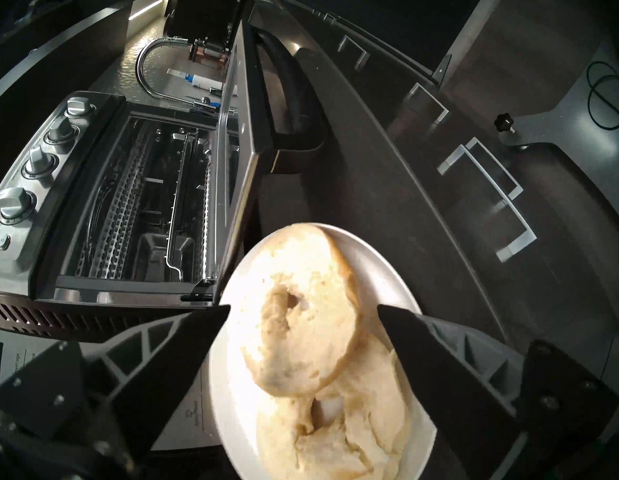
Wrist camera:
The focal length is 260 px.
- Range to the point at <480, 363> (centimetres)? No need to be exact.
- 7 centimetres
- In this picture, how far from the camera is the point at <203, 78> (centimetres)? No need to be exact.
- 123 centimetres
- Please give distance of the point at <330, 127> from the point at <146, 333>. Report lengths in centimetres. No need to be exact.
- 21 centimetres
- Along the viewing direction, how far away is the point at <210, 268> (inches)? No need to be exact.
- 11 inches
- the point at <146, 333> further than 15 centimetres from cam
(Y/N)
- N
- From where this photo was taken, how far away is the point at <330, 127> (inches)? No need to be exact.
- 9 inches
